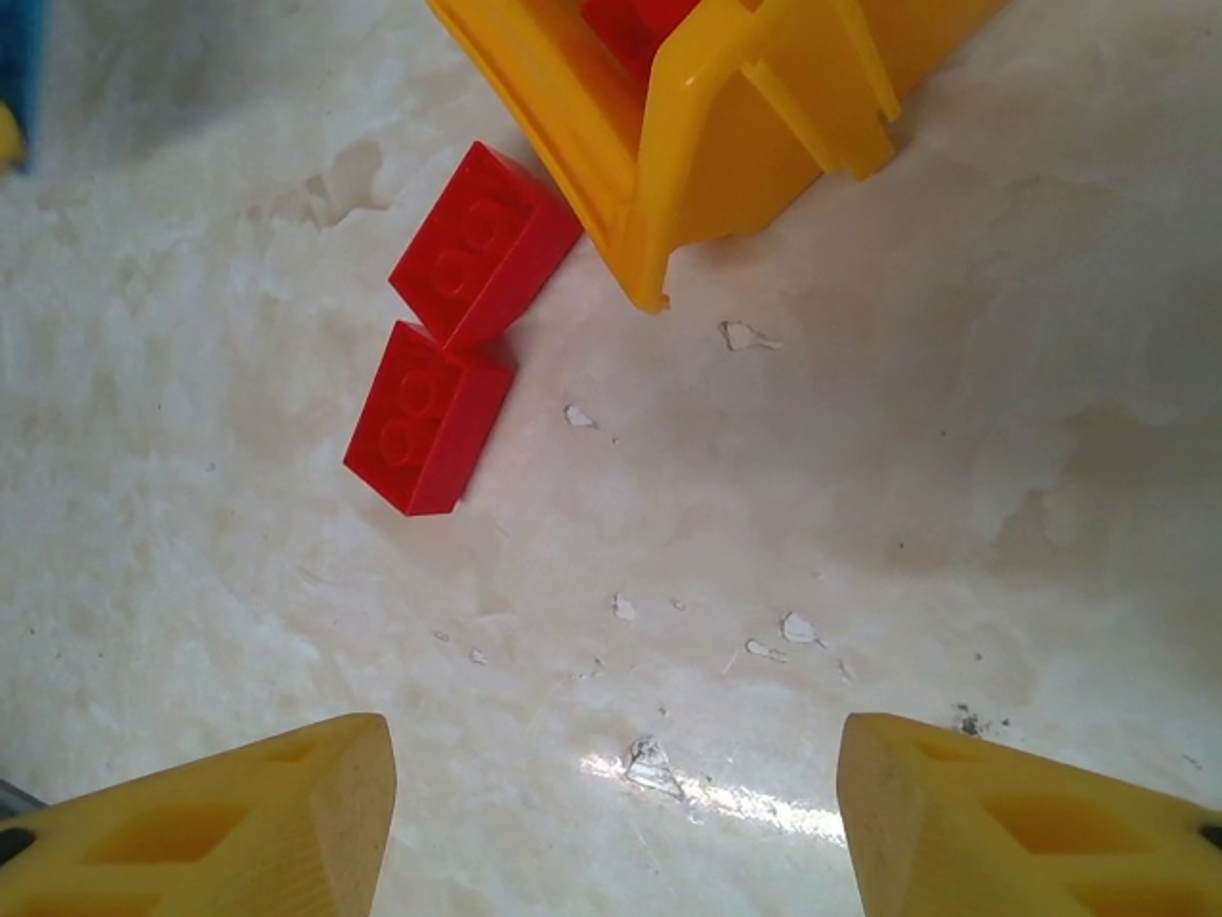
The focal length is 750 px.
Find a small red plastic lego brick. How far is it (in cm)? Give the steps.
Location: (434, 402)
Opposite edges: (394, 505), (453, 354)
Span in the image = √((453 − 394)² + (505 − 354)²) = 162 px
Physical span ≈ 4.7 cm
Distance = focal length × physical span / span in the image = 750 × 4.7 / 162 = 21.8 cm
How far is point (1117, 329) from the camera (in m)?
0.15
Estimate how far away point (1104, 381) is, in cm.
14.7
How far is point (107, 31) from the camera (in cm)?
34.6
